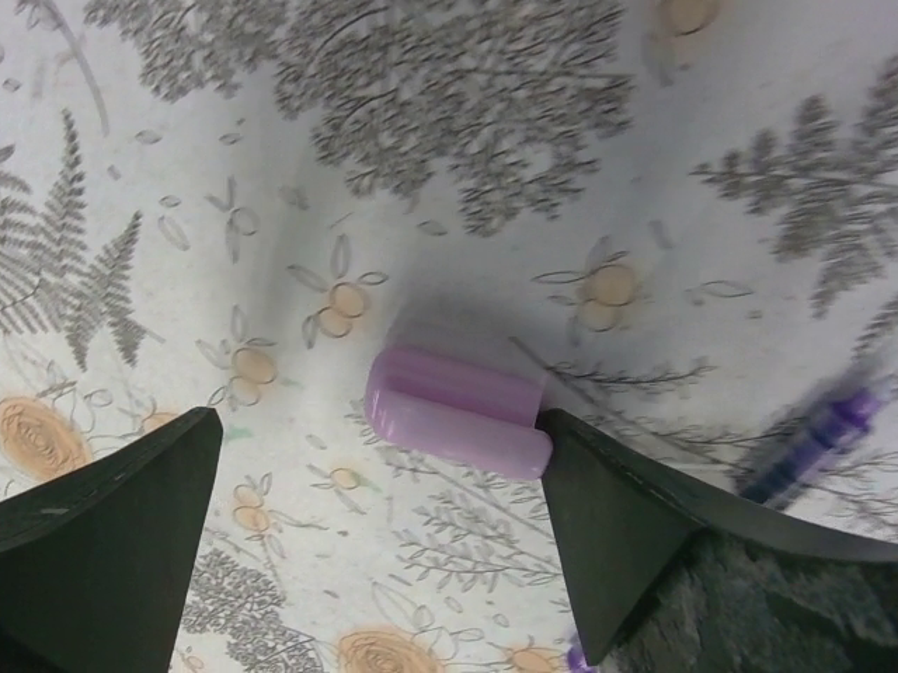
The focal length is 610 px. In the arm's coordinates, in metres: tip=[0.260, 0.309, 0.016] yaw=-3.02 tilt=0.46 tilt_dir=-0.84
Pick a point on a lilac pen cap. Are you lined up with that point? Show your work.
Lilac pen cap: pixel (460, 410)
Going straight down, the gripper lands at: (377, 418)
Error right in the image ≈ 0.021 m
Error up in the image ≈ 0.006 m
Image right, in the arm's axes = (cos(yaw), sin(yaw)) = (cos(-3.02), sin(-3.02)) = (-0.993, -0.121)
Image up, in the arm's axes = (-sin(yaw), cos(yaw)) = (0.121, -0.993)
Move = error right * image right + error up * image up = 0.021 * (-0.993, -0.121) + 0.006 * (0.121, -0.993) = (-0.020, -0.008) m
Target = tip + move = (0.260, 0.309) + (-0.020, -0.008) = (0.240, 0.301) m
Length of the move = sqrt((-0.020)^2 + (-0.008)^2) = 0.022 m
Lined up (within 0.02 m)? 0.022 >= 0.02, so no
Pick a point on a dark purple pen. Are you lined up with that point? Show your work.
Dark purple pen: pixel (820, 439)
Going straight down, the gripper lands at: (377, 418)
Error right in the image ≈ 0.096 m
Error up in the image ≈ 0.007 m, after correcting for the viewing angle (in raw pixels, the point is below the landing spot)
Image right, in the arm's axes = (cos(yaw), sin(yaw)) = (cos(-3.02), sin(-3.02)) = (-0.993, -0.121)
Image up, in the arm's axes = (-sin(yaw), cos(yaw)) = (0.121, -0.993)
Move = error right * image right + error up * image up = 0.096 * (-0.993, -0.121) + 0.007 * (0.121, -0.993) = (-0.094, -0.019) m
Target = tip + move = (0.260, 0.309) + (-0.094, -0.019) = (0.166, 0.290) m
Length of the move = sqrt((-0.094)^2 + (-0.019)^2) = 0.096 m
Lined up (within 0.02 m)? 0.096 >= 0.02, so no
